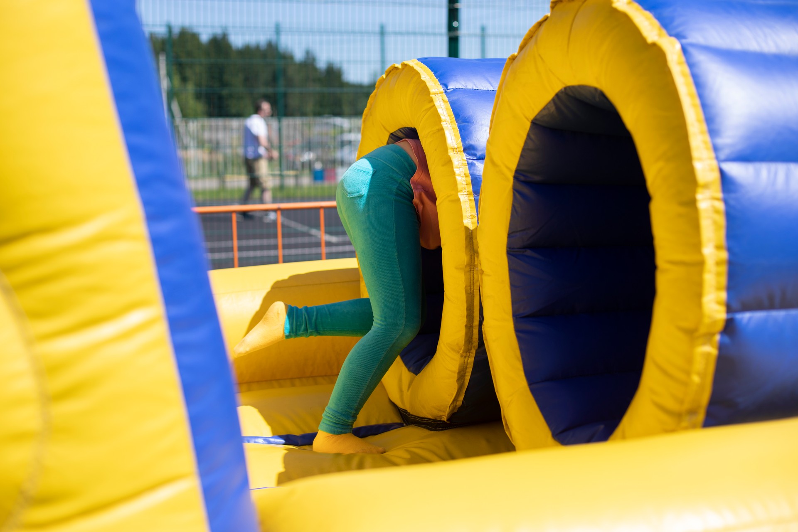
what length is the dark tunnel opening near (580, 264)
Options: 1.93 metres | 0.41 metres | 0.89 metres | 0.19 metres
0.89 metres
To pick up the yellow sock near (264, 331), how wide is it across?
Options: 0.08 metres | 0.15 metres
0.08 metres
